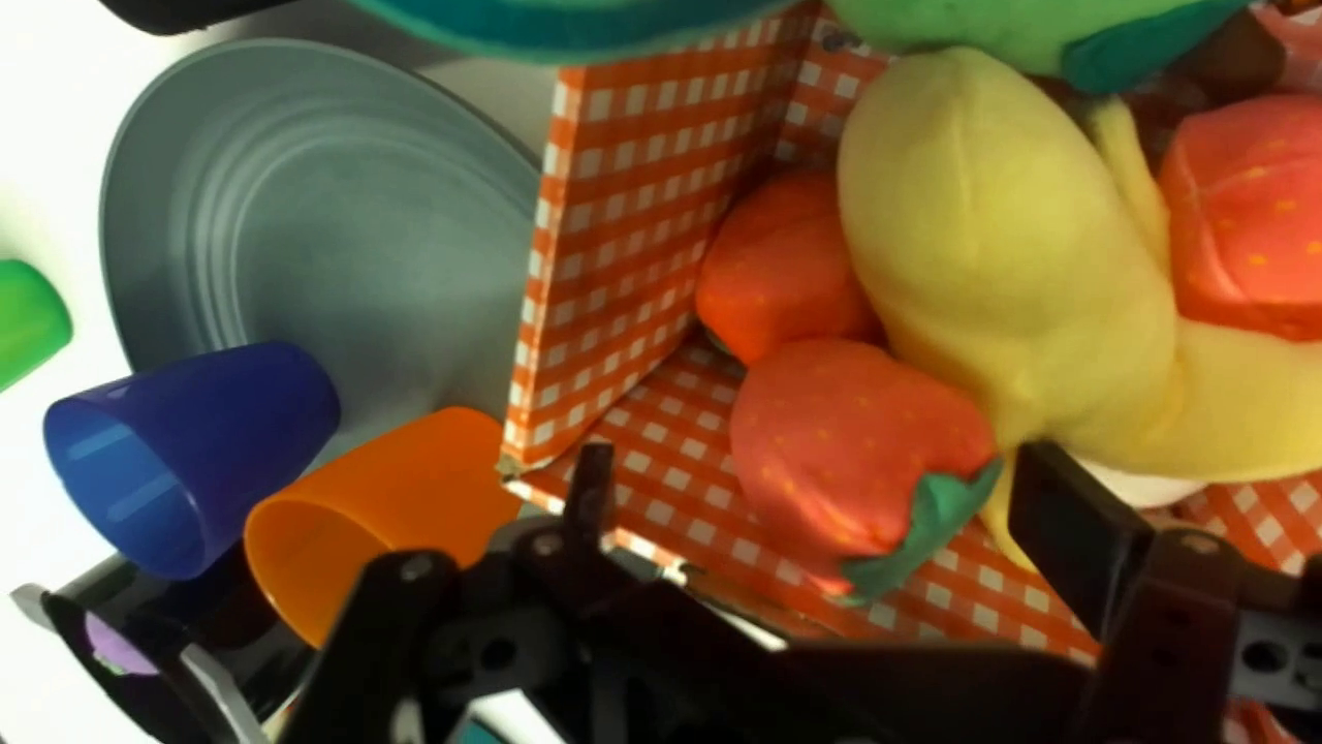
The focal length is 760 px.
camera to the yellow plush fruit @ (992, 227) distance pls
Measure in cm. 12.6 centimeters
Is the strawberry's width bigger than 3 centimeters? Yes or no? Yes
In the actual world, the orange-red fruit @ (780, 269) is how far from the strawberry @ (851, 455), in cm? 5.0 centimeters
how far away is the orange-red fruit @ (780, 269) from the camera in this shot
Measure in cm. 17.1 centimeters
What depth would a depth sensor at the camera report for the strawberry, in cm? 14.0 centimeters
